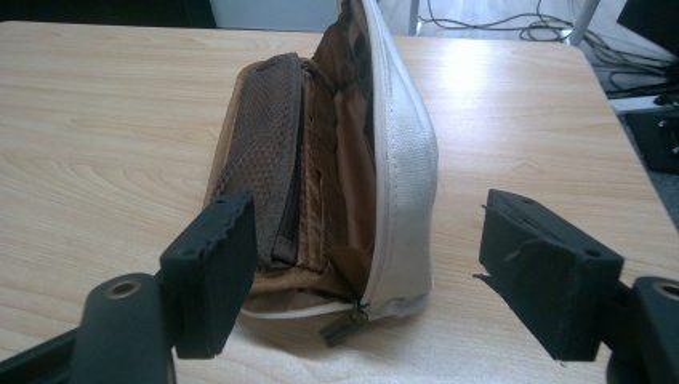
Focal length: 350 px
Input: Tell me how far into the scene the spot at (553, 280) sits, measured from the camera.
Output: 7.0 centimeters.
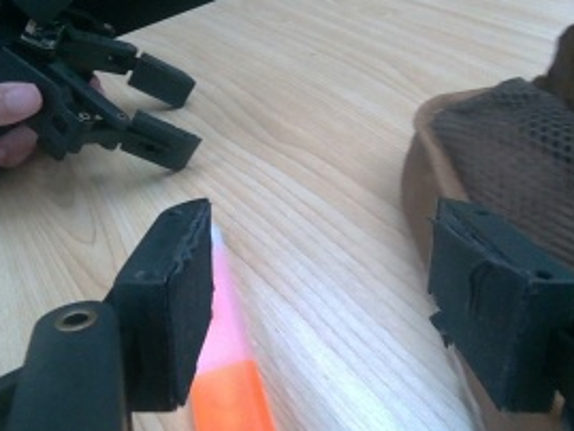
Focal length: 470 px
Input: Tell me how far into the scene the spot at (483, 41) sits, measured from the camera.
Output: 34.5 centimeters.
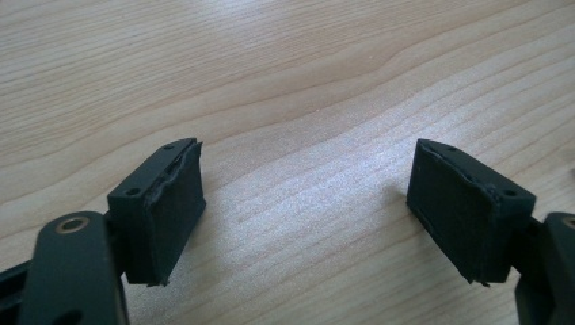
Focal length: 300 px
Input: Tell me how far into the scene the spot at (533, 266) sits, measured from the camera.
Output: 6.5 centimeters.
